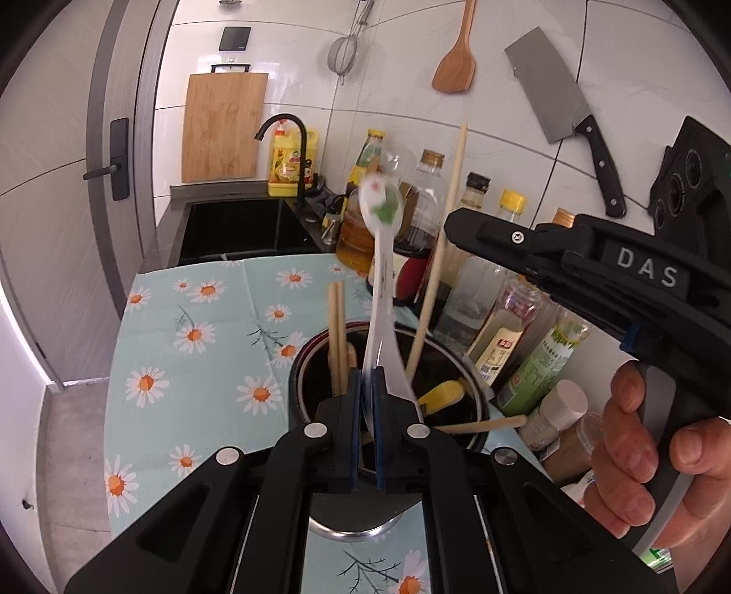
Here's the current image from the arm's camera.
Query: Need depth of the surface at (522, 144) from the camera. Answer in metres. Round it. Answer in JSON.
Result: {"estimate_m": 0.30}
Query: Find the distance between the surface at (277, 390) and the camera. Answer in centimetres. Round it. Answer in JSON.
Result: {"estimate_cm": 30}
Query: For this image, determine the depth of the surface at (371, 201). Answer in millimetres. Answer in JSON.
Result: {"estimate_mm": 118}
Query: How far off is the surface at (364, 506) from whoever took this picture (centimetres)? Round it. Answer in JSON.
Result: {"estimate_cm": 12}
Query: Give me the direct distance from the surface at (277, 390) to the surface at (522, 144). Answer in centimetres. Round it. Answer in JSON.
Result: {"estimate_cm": 45}
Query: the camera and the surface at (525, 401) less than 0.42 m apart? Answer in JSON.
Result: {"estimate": true}
